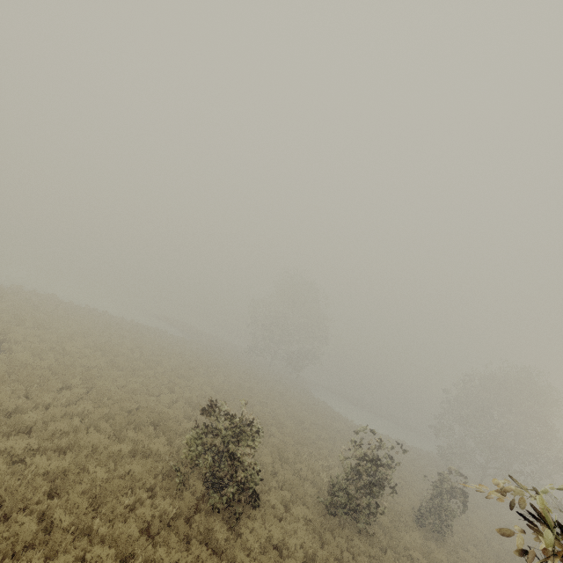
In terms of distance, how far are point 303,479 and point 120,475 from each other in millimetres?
8845

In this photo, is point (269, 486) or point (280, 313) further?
point (280, 313)

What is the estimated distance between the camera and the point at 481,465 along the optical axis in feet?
105

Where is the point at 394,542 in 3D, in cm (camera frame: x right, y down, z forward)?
(436, 1007, 1087)

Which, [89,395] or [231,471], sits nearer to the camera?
[231,471]

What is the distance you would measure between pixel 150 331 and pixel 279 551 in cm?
3003

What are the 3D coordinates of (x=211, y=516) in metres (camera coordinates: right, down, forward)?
(-2.08, 7.01, 8.39)

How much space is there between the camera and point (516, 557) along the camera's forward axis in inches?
666

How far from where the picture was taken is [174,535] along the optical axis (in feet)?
22.2

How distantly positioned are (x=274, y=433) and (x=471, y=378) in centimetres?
3145

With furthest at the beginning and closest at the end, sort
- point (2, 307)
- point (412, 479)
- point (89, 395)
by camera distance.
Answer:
1. point (412, 479)
2. point (2, 307)
3. point (89, 395)

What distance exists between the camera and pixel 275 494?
35.5ft

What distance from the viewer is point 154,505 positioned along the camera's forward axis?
7984 millimetres

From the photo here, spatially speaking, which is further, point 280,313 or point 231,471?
point 280,313

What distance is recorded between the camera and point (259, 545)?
8.34 meters

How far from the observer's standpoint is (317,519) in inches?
417

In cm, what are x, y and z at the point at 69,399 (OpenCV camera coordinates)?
(-849, 473, 1125)

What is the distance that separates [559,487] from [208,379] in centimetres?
2374

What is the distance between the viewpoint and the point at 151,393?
605 inches

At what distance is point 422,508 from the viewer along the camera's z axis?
14.7 m

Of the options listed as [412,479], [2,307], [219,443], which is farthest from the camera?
[412,479]
